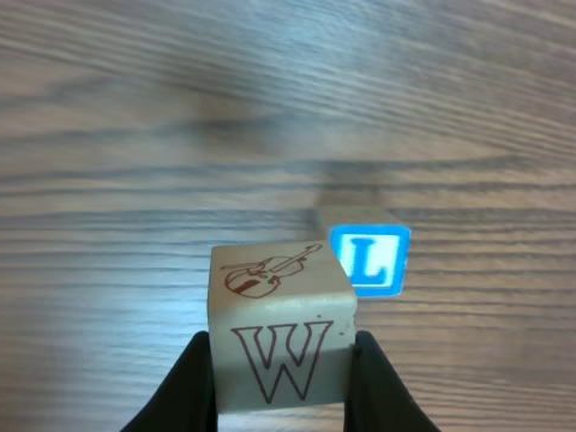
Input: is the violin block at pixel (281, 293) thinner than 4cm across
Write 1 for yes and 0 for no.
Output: 1
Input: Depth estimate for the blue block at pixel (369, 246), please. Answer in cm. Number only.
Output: 14.2
